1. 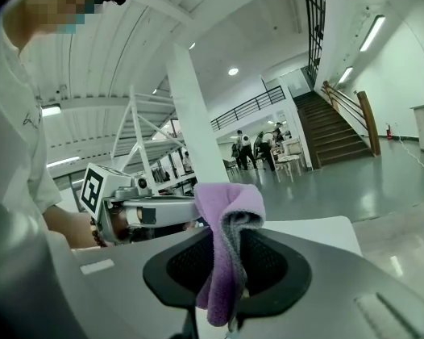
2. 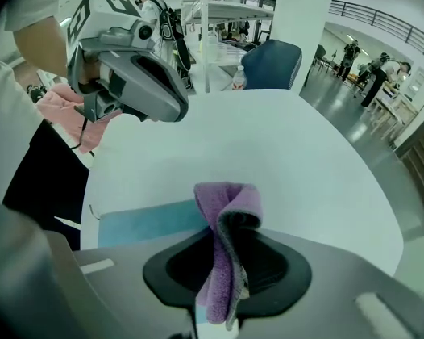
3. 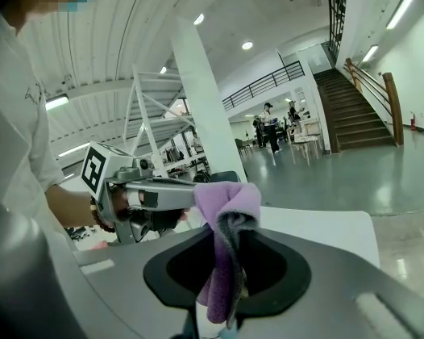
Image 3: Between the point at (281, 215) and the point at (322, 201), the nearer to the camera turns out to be the point at (281, 215).
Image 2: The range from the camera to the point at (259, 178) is 0.2 m.
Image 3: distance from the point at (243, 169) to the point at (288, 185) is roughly 0.8 m
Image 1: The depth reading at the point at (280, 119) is 5.5 m.
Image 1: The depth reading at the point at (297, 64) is 4.7 m.
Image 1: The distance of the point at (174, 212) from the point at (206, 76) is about 7.3 m.
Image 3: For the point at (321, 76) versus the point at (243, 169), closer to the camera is the point at (243, 169).
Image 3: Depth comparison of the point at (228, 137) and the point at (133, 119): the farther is the point at (133, 119).
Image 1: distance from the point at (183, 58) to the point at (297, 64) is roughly 8.1 m
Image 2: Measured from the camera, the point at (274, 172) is 0.2 m away.
